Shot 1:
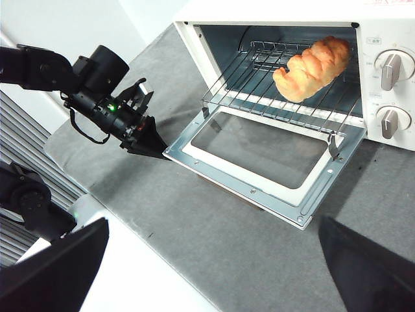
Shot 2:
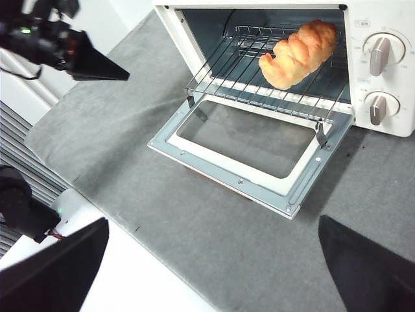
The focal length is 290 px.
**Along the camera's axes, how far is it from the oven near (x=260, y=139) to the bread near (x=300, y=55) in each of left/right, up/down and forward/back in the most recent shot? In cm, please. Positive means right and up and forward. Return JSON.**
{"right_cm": 3.3, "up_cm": 10.1, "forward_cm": -10.6}

